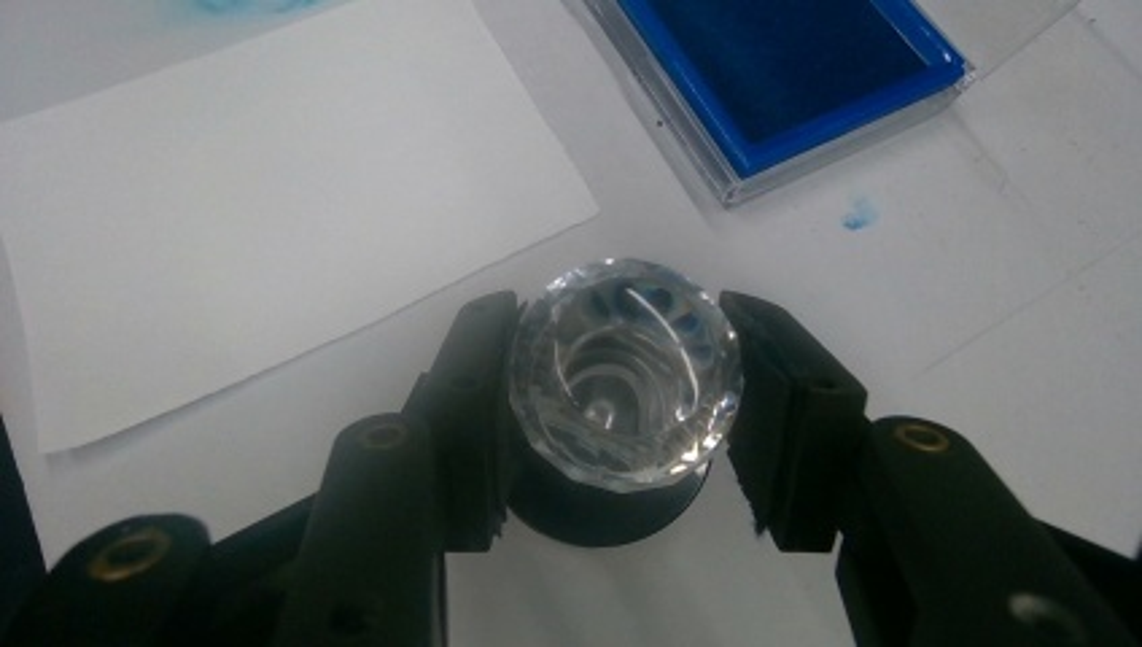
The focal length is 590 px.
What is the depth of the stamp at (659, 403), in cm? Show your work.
True span ≈ 3.2 cm
Edges: (513, 403), (739, 403)
Span in pixels = 739 - 513 = 226 px
Depth = focal length · true span / span in pixels = 590 · 3.2 / 226 = 8.4 cm
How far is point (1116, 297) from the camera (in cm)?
17.2
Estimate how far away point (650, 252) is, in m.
0.17
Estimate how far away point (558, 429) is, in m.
0.08
